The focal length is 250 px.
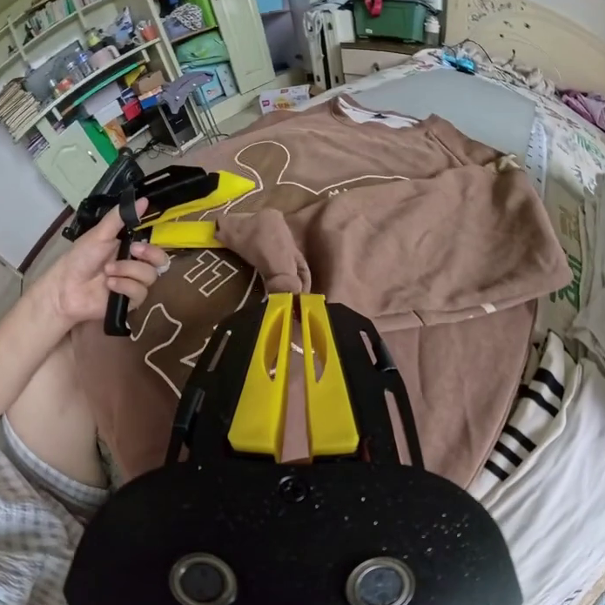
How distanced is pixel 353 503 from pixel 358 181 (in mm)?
378

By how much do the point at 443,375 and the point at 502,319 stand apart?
0.331ft

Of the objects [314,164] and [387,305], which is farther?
[314,164]

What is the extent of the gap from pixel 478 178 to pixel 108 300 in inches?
20.65

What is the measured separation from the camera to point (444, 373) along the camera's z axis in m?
0.20

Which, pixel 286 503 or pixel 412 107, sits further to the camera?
pixel 412 107

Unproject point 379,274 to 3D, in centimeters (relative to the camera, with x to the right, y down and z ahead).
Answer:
(8.4, -3.0, 26.0)

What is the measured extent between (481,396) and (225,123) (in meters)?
2.51

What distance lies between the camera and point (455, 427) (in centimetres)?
18.1

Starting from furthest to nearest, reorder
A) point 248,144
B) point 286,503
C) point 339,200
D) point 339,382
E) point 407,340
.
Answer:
1. point 248,144
2. point 339,200
3. point 407,340
4. point 339,382
5. point 286,503

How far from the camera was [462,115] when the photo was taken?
443 millimetres

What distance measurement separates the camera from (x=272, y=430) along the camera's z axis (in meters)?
0.06

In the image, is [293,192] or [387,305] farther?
[293,192]

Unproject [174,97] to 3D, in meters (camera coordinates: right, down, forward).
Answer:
(-0.786, -1.277, 1.085)

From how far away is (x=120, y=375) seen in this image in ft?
0.73

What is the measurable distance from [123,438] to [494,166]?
65.1cm

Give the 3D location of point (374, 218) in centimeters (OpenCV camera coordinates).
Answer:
(9.1, -10.4, 29.1)

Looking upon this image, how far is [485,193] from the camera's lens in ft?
0.96

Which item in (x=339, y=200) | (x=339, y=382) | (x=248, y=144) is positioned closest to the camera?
(x=339, y=382)

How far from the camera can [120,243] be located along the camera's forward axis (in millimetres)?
202

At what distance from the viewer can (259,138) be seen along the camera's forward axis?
45.1 centimetres

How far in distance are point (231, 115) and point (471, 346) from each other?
2.58 metres

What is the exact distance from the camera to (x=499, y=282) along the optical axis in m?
0.23
